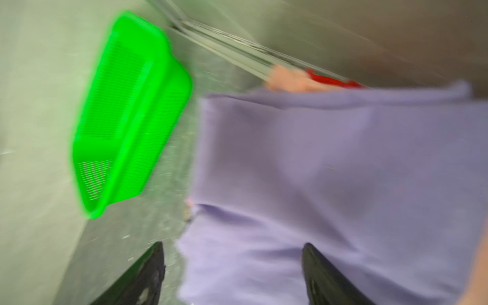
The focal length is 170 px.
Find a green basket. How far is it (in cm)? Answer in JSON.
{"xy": [139, 91], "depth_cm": 46.4}
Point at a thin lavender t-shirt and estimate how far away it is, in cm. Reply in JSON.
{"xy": [319, 151], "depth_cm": 12.5}
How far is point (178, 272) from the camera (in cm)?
32.8
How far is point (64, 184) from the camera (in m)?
0.502
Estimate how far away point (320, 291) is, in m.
0.079
